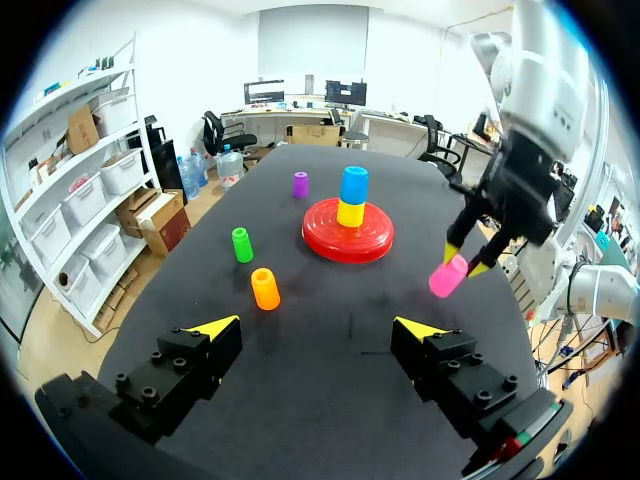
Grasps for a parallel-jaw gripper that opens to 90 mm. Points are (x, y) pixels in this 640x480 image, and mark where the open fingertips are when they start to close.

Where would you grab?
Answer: [[247, 298], [284, 288]]

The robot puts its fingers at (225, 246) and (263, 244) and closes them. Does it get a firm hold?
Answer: Yes

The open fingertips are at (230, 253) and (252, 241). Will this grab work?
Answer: Yes

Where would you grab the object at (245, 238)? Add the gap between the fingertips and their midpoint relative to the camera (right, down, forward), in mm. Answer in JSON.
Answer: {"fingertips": [[229, 252], [256, 244]], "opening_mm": 48, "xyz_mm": [-134, 6, 321]}

